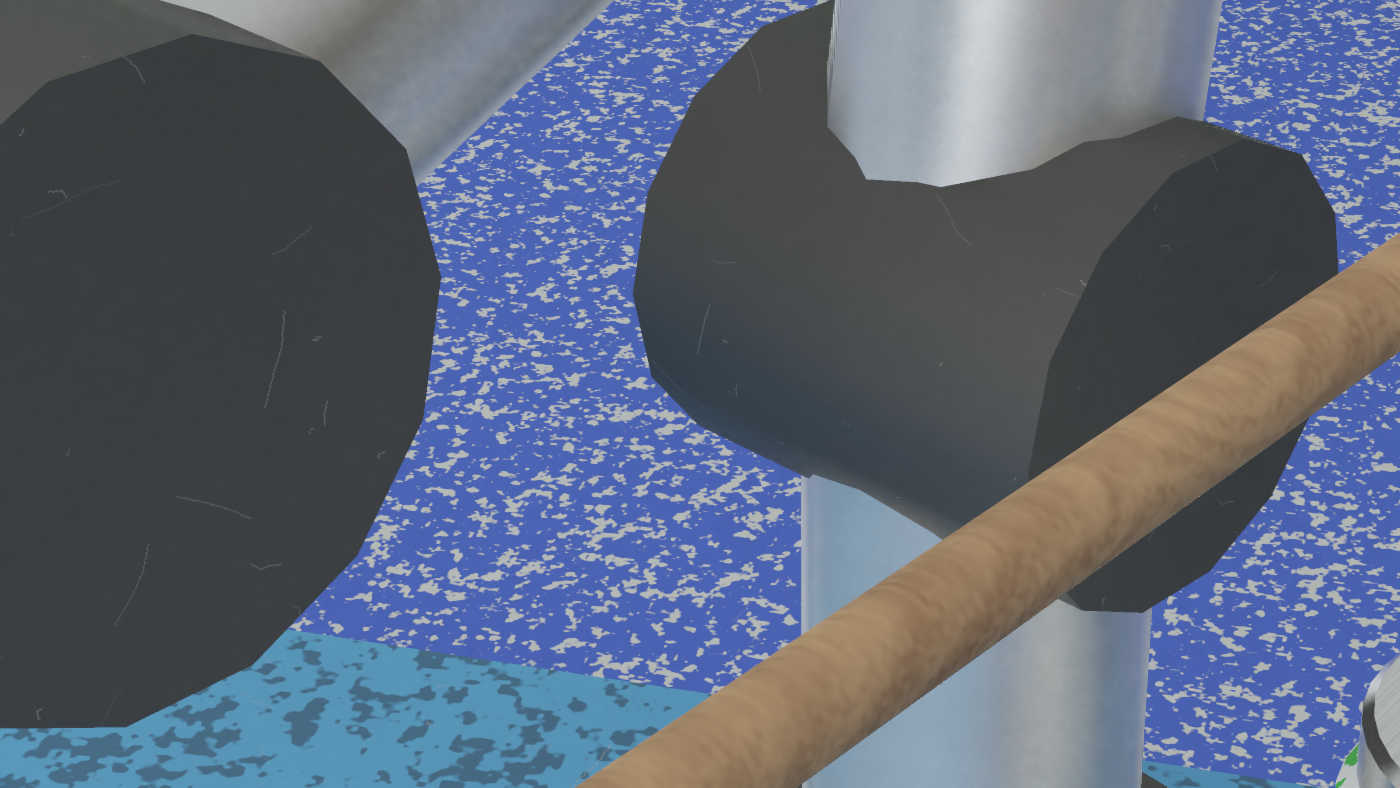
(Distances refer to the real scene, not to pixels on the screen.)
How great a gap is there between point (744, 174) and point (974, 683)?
0.111m

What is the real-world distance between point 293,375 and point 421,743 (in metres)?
0.387

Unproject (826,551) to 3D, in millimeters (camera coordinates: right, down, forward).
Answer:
(25, 32, 615)

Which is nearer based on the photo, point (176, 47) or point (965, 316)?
point (176, 47)

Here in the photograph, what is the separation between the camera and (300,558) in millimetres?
420

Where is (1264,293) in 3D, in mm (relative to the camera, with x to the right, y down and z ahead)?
(107, -19, 581)

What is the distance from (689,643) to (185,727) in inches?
52.79

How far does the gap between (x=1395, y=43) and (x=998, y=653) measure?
8.365 ft

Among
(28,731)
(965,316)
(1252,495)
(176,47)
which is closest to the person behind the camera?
(176,47)

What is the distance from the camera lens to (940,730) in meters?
0.613

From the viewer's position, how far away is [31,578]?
0.387m

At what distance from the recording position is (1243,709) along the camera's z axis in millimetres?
2041

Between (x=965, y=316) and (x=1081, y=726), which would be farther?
(x=1081, y=726)

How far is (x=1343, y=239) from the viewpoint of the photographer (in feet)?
8.722

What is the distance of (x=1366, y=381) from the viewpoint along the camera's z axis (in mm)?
2434

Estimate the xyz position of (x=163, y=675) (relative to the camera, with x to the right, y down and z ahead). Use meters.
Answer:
(-0.071, 0.038, 0.409)

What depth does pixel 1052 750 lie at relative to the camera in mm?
618

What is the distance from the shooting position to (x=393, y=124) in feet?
1.403

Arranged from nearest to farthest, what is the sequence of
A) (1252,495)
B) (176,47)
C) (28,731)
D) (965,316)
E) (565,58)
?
(176,47) → (965,316) → (1252,495) → (28,731) → (565,58)

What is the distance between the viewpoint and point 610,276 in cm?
262.3

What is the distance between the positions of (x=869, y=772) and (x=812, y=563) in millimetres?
45

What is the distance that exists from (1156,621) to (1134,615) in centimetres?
154.1
